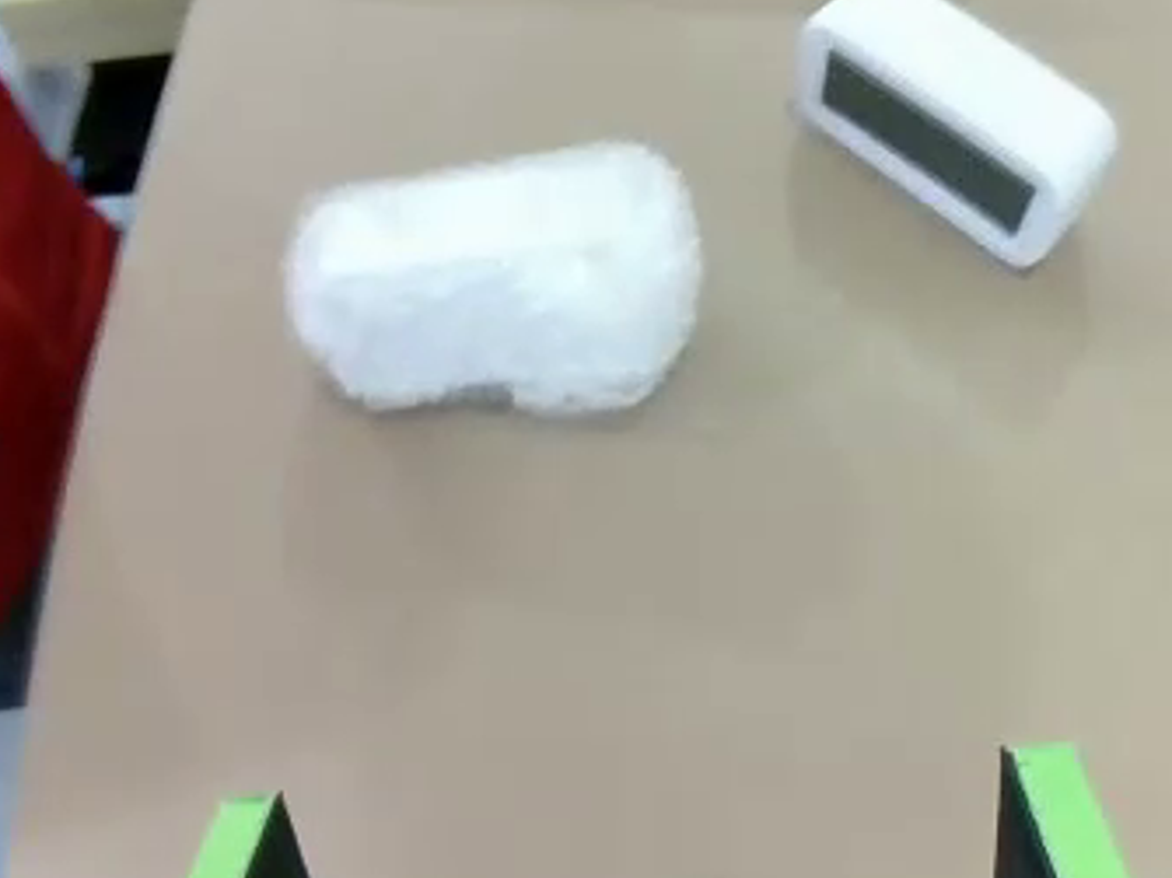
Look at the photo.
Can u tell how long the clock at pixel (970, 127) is 136 mm
